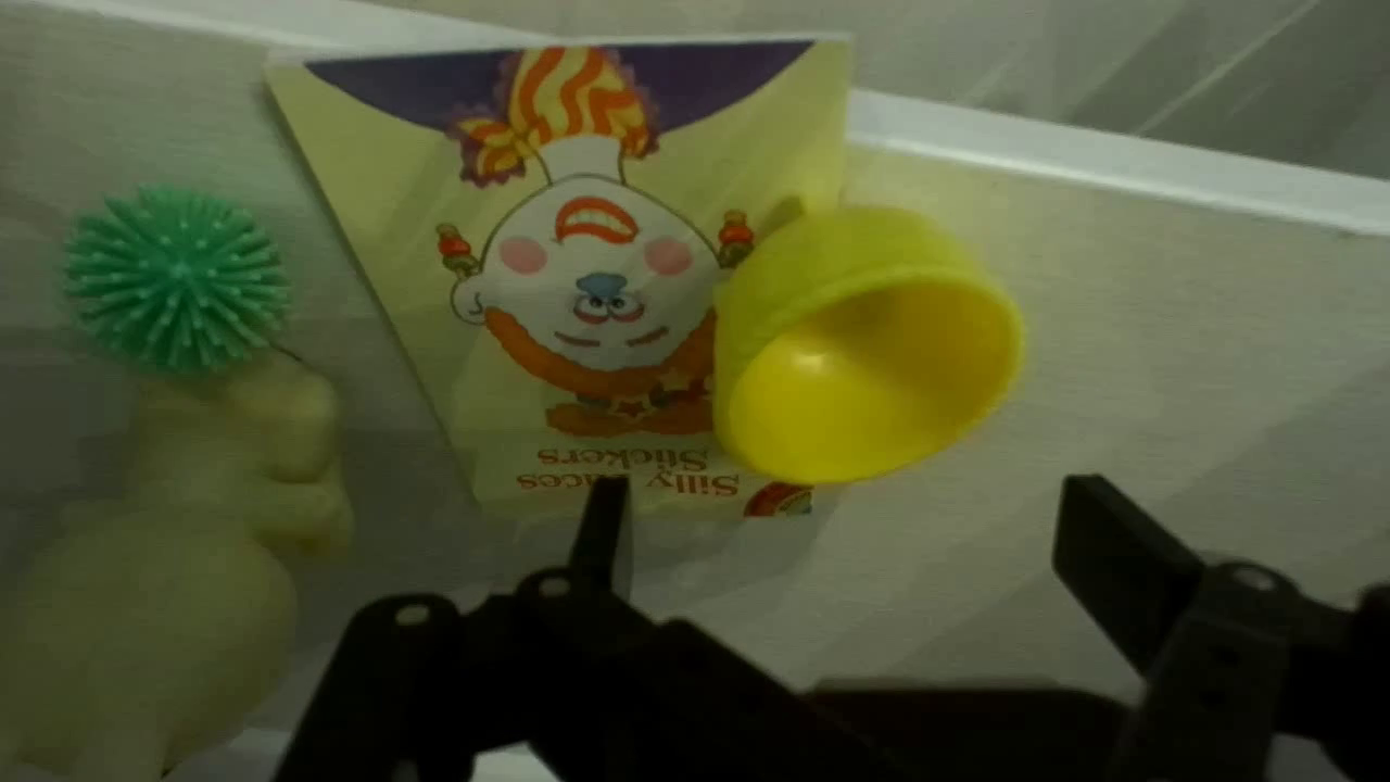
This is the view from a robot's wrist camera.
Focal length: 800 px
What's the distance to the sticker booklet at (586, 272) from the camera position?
172 millimetres

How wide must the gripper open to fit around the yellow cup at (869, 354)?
58 millimetres

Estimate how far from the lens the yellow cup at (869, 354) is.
171 millimetres

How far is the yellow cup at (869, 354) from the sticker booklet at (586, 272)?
63 millimetres

